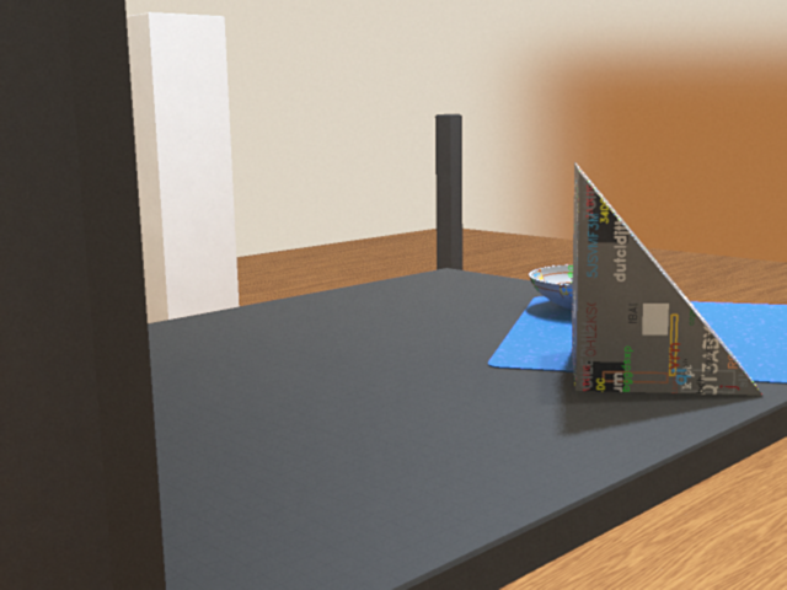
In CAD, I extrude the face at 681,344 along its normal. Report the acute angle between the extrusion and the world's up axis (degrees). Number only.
90
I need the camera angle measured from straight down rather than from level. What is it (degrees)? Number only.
79
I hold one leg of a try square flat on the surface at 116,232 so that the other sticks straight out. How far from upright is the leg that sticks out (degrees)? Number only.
90
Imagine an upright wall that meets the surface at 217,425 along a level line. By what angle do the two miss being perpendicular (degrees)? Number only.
0
